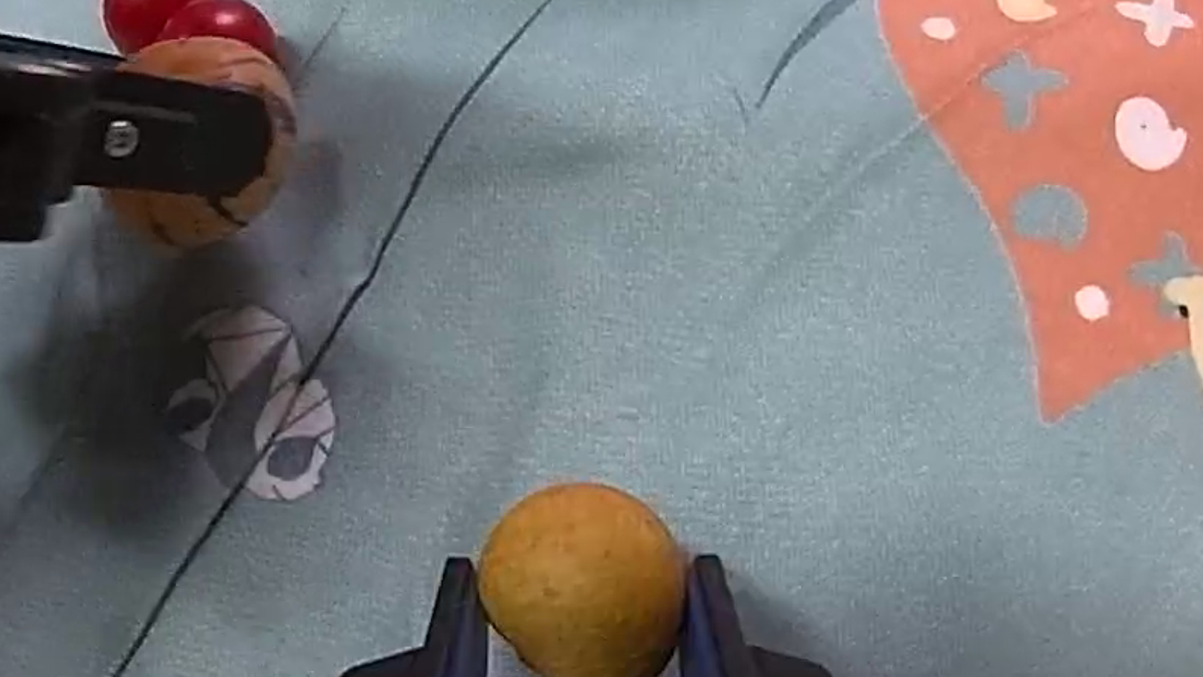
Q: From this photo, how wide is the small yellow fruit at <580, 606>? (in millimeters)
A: about 26 mm
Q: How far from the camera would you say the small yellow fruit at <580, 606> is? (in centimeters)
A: about 10.0 cm
